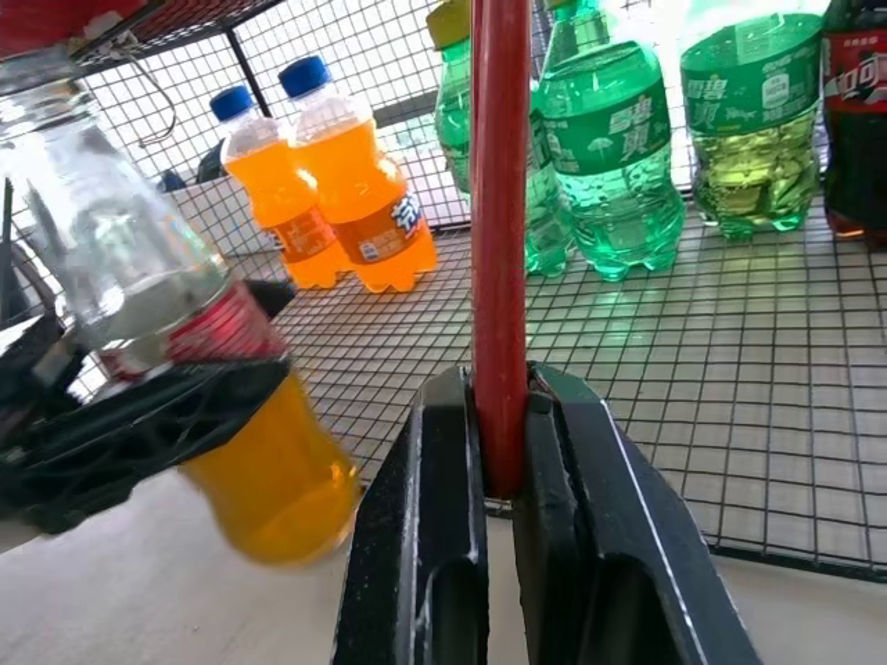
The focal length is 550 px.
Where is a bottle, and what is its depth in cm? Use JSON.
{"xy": [370, 208], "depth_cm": 36.1}
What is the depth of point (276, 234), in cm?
43.1
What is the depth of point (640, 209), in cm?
28.1
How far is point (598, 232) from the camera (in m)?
0.296
